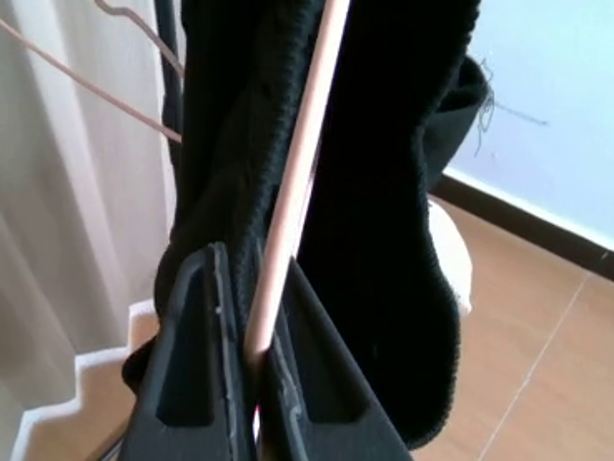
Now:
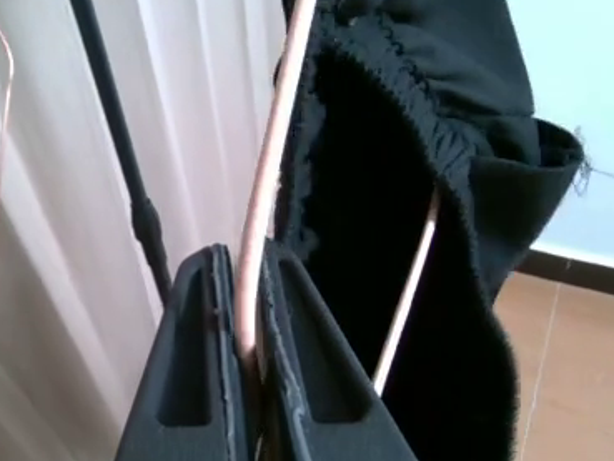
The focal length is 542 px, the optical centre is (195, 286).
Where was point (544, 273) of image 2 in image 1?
[577, 258]
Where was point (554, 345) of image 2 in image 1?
[564, 331]
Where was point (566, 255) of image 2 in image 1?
[606, 244]
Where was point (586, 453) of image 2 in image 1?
[562, 438]
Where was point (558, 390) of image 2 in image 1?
[554, 374]
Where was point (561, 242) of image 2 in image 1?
[605, 229]
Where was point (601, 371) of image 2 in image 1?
[603, 366]
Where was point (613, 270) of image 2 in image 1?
out of view
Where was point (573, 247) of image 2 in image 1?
out of view
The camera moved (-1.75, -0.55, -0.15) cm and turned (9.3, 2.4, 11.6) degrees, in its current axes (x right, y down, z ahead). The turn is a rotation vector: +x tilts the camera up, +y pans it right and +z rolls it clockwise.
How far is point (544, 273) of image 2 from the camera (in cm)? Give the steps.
Match in image 1: (577, 258)
Lens distortion: too large to triangulate
Depth by eye ~ 154.2 cm
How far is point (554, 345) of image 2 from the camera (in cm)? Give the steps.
Match in image 1: (564, 331)
Lens distortion: too large to triangulate
Depth by eye ~ 138.9 cm
